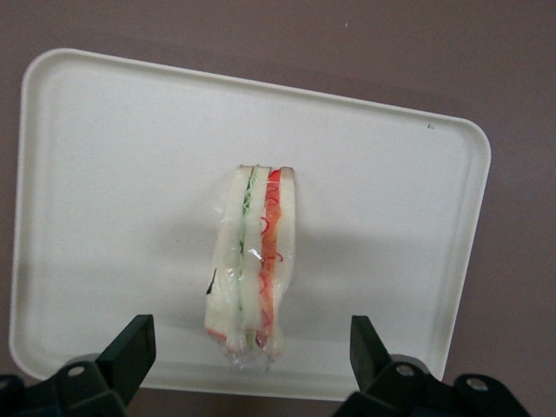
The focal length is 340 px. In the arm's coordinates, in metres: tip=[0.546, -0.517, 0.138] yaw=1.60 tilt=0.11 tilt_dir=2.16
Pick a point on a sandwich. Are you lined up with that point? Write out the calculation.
Sandwich: pixel (254, 261)
Spot straight below the gripper: (253, 289)
Offset right in the picture: about 0.001 m
Offset up in the picture: about 0.016 m
Picture right, in the arm's axes = (cos(yaw), sin(yaw)) = (cos(1.60), sin(1.60)) = (-0.029, 1.000)
Picture up, in the arm's axes = (-sin(yaw), cos(yaw)) = (-1.000, -0.029)
Move = offset right * picture right + offset up * picture up = 0.001 * (-0.029, 1.000) + 0.016 * (-1.000, -0.029) = (-0.016, 0.001) m
Goal = tip + move = (0.546, -0.517) + (-0.016, 0.001) = (0.530, -0.516) m
Distance to move = sqrt((-0.016)^2 + 0.001^2) = 0.016 m
Lined up (within 0.02 m)? 0.016 < 0.02, so yes
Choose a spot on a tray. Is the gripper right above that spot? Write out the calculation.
Tray: pixel (104, 174)
Spot straight below the gripper: (253, 289)
Offset right in the picture: about -0.116 m
Offset up in the picture: about 0.073 m
Picture right, in the arm's axes = (cos(yaw), sin(yaw)) = (cos(1.60), sin(1.60)) = (-0.029, 1.000)
Picture up, in the arm's axes = (-sin(yaw), cos(yaw)) = (-1.000, -0.029)
Move = offset right * picture right + offset up * picture up = -0.116 * (-0.029, 1.000) + 0.073 * (-1.000, -0.029) = (-0.070, -0.118) m
Goal = tip + move = (0.546, -0.517) + (-0.070, -0.118) = (0.476, -0.635) m
Distance to move = sqrt((-0.070)^2 + (-0.118)^2) = 0.137 m
Lined up (within 0.02 m)? 0.137 >= 0.02, so no
